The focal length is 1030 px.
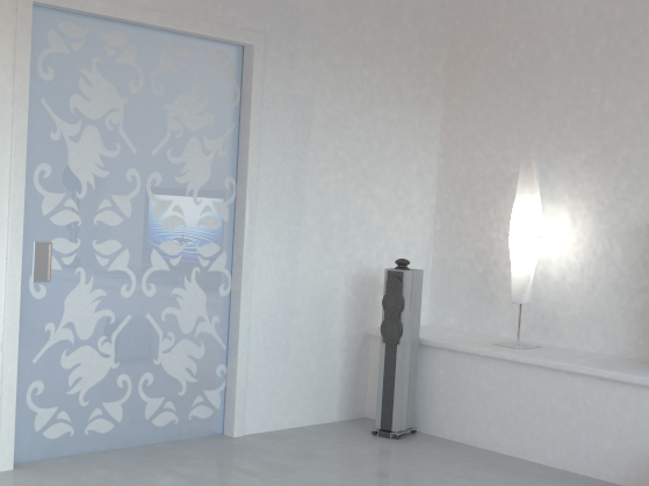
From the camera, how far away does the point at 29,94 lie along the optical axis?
5661 mm

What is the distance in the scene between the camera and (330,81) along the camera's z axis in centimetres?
694

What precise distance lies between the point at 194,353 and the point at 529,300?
7.21 feet

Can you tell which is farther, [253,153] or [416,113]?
[416,113]

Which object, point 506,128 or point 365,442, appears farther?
point 506,128

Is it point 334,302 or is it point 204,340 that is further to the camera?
point 334,302

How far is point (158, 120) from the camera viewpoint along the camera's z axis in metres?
6.19

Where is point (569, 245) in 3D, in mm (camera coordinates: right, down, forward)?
(1643, 15, 6800)

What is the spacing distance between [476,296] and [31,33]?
3.51m

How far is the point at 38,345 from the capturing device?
19.0ft

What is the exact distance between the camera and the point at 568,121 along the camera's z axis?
22.4ft

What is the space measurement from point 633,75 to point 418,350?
2308 millimetres

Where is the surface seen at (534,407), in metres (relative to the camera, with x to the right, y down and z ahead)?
(1.30, 1.02, 6.26)

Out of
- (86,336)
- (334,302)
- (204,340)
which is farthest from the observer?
(334,302)

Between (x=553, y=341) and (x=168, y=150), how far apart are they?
283 cm

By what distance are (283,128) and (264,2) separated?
0.79 meters

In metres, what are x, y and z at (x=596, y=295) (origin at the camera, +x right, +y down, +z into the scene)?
(1.78, 0.34, 6.64)

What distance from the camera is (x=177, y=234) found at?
6329mm

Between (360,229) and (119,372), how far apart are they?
2.01 m

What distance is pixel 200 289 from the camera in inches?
255

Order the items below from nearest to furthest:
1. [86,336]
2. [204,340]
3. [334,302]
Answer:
1. [86,336]
2. [204,340]
3. [334,302]

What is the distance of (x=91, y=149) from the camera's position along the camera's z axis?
5.92 m

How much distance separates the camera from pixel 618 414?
5.81 metres
